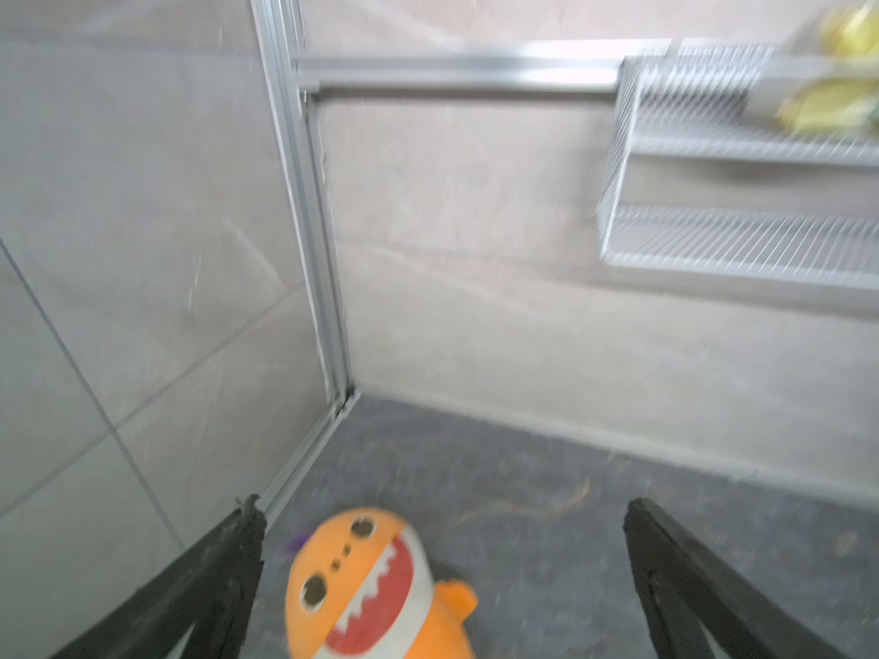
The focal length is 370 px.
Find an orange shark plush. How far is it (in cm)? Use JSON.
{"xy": [366, 609], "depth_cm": 28.4}
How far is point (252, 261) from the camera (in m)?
0.41
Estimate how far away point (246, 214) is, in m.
0.40
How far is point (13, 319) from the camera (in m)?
0.24
